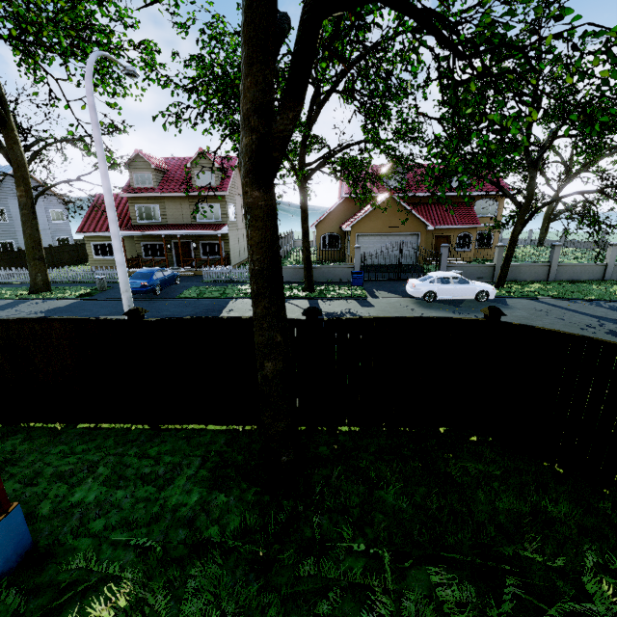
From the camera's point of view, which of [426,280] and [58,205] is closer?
[426,280]

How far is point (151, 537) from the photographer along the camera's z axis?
4.24 m

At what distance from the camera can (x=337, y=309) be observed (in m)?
15.4

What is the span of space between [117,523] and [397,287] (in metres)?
17.9

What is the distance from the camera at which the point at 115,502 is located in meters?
4.78

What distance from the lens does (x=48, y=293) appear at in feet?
63.6

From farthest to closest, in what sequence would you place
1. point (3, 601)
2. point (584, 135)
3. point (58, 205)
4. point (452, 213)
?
point (58, 205), point (584, 135), point (452, 213), point (3, 601)

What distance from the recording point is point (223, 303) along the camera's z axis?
17.0m

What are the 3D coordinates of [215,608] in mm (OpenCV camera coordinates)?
(-1006, 3247, 3336)

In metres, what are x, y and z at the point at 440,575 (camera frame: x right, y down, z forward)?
(1.55, 3.14, 3.63)

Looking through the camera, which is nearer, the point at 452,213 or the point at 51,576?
the point at 51,576

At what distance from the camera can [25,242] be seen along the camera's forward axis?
1866 centimetres

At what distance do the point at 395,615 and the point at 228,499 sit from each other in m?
2.65

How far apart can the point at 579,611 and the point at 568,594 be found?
0.17m

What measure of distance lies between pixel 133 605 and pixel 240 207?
95.8 feet

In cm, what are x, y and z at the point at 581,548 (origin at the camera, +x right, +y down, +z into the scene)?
(347, 304, 392)

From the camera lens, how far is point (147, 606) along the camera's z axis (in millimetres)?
3402

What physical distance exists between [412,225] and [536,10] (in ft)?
70.1

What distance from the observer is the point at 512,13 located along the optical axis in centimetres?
401

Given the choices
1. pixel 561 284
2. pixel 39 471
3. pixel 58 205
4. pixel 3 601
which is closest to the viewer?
pixel 3 601

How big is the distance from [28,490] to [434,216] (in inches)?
1219

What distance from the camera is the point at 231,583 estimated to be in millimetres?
3676

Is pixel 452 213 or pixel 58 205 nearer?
pixel 452 213
